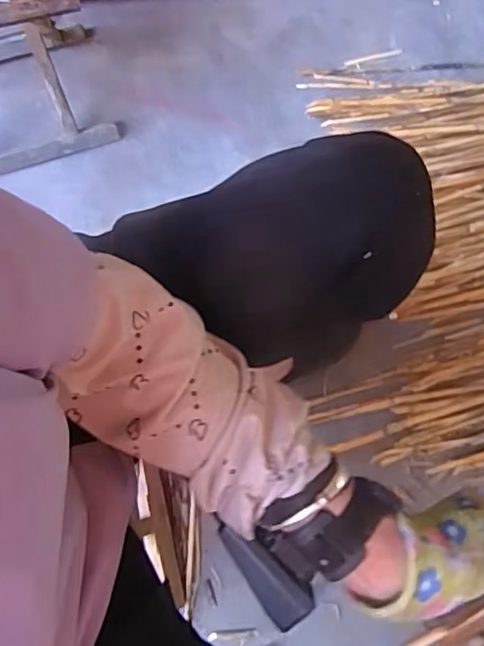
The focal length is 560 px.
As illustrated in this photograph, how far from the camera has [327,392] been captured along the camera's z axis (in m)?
0.828

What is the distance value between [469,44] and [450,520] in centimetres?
92.9

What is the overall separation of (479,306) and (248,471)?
0.622 meters

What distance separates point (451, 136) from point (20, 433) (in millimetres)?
837

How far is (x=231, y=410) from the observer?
0.330m

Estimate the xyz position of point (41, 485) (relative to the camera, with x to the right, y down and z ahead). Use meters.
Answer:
(-0.086, 0.067, 0.248)

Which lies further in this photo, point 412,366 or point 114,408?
point 412,366

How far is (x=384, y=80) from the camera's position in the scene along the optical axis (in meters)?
0.963

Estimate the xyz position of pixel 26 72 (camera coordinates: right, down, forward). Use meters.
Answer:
(-0.387, -0.447, 0.926)

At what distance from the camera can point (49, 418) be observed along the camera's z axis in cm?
26.0

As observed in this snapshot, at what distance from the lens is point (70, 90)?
93.0 centimetres

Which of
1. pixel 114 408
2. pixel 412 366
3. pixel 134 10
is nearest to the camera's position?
pixel 114 408

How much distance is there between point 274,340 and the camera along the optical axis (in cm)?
47.8

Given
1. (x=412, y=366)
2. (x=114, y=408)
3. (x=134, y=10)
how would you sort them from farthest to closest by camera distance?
1. (x=134, y=10)
2. (x=412, y=366)
3. (x=114, y=408)

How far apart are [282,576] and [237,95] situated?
77.0 cm

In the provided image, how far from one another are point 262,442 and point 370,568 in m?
0.101

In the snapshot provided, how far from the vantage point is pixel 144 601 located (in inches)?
19.44

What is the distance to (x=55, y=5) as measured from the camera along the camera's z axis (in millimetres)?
604

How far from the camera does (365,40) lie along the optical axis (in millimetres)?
978

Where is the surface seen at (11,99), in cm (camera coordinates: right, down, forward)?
(-41.0, -39.5, 92.2)

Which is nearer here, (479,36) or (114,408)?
(114,408)

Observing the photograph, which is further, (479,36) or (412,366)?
(479,36)

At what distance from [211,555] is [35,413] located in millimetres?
604
